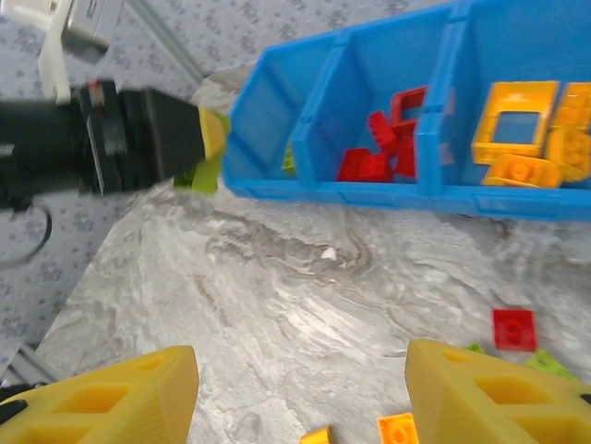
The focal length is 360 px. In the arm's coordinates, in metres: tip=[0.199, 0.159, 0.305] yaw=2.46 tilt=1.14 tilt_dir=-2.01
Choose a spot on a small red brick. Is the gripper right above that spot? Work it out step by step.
Small red brick: pixel (513, 329)
Where the gripper would land: (462, 443)
Gap right in the image ≈ 0.067 m
Gap up in the image ≈ 0.079 m
Image right, in the arm's axes = (cos(yaw), sin(yaw)) = (cos(2.46), sin(2.46)) = (-0.777, 0.630)
Image up, in the arm's axes = (-sin(yaw), cos(yaw)) = (-0.630, -0.777)
Move = gap right × image right + gap up × image up = 0.067 × (-0.777, 0.630) + 0.079 × (-0.630, -0.777) = (-0.102, -0.019) m
Goal = tip + move = (0.199, 0.159) + (-0.102, -0.019) = (0.097, 0.140) m
Distance to move = √((-0.102)² + (-0.019)²) = 0.104 m
Lined up (within 0.02 m)? 0.104 ≥ 0.02, so no
